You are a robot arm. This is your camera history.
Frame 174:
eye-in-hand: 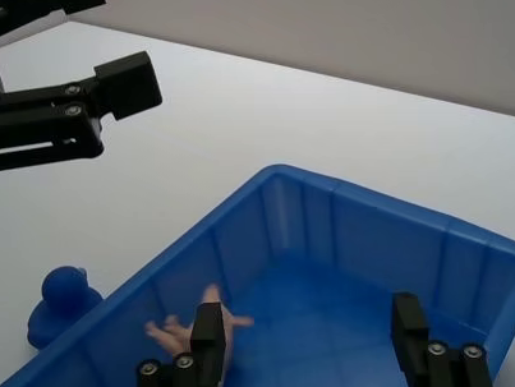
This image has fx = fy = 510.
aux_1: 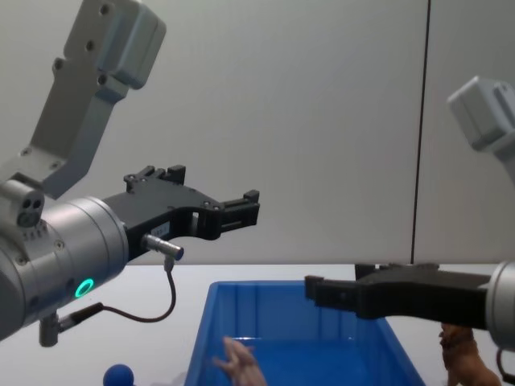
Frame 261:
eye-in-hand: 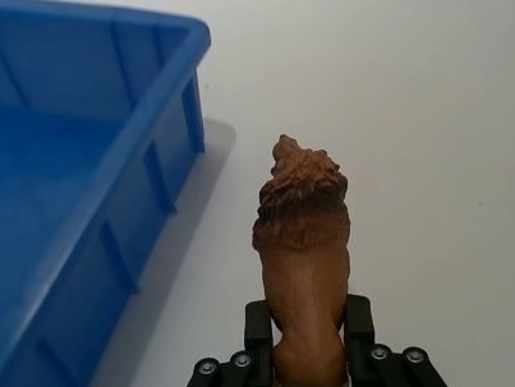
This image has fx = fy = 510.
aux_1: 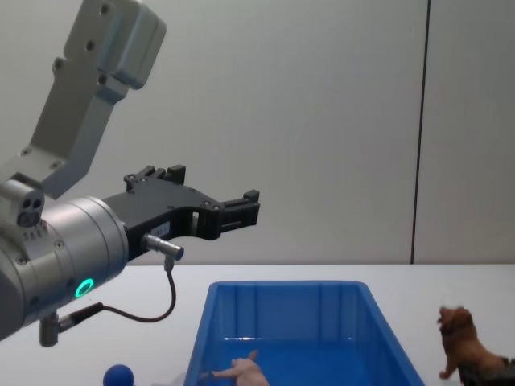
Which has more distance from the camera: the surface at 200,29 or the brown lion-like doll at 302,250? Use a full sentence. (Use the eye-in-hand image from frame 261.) Comparing how far the brown lion-like doll at 302,250 and the surface at 200,29 are from the camera, the farther is the surface at 200,29.
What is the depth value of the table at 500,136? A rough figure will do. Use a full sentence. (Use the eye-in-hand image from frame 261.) Relative to the camera, the table at 500,136 sits at a depth of 12 inches.
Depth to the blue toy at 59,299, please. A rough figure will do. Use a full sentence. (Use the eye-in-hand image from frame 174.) Looking through the camera, the blue toy at 59,299 is about 12 inches away.
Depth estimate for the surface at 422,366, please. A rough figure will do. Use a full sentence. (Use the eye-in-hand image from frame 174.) The surface at 422,366 lies at roughly 6 inches from the camera.
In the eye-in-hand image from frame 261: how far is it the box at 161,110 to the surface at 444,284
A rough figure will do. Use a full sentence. The direct distance between the box at 161,110 and the surface at 444,284 works out to 6 inches.
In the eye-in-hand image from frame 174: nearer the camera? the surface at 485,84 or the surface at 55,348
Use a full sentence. Comparing the surface at 485,84 and the surface at 55,348, the smaller distance from the camera belongs to the surface at 55,348.
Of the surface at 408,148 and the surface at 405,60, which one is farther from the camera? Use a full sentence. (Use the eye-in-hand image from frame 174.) Of the surface at 405,60 and the surface at 408,148, the more remote from the camera is the surface at 405,60.
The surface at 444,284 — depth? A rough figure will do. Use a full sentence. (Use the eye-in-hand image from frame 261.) The surface at 444,284 appears at a camera distance of 9 inches.
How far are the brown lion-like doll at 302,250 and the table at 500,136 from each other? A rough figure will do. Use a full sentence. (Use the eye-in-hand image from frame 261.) The direct distance between the brown lion-like doll at 302,250 and the table at 500,136 works out to 8 inches.
